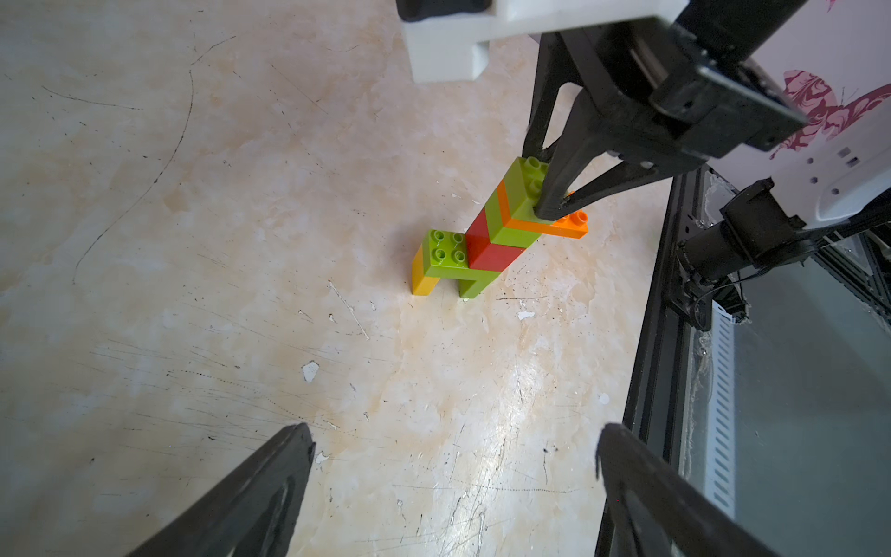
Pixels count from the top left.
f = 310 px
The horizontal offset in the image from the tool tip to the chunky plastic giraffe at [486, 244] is 27 mm to the right.
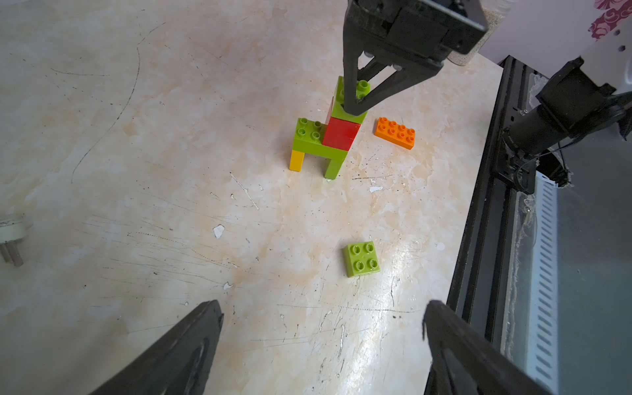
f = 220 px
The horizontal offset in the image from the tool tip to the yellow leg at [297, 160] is 26 mm to the left.
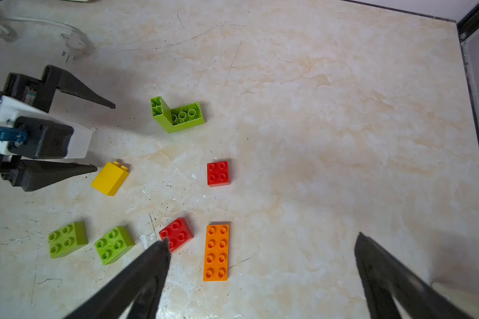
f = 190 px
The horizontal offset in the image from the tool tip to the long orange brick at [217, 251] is 63 mm to the left.
